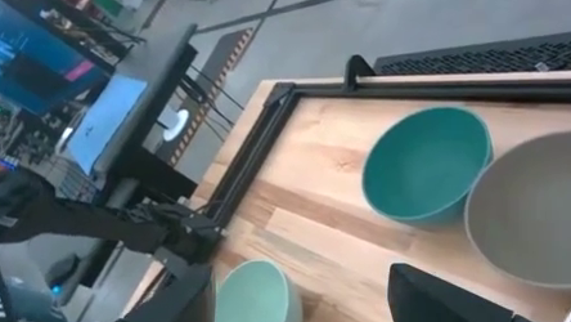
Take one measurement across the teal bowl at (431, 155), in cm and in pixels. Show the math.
Real size ≈ 14.6 cm
Edges: (396, 220), (456, 107)
Apparent size = √((456 - 396)² + (220 - 107)²) = 128 px
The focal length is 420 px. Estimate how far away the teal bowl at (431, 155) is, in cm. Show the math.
Depth = focal length · real size / apparent size = 420 · 14.6 / 128 = 47.9 cm
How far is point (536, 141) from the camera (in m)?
0.391
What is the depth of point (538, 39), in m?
0.848
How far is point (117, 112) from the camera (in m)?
1.154
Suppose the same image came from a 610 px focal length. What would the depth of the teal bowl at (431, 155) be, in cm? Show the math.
Depth = focal length · real size / apparent size = 610 · 14.6 / 128 = 69.6 cm
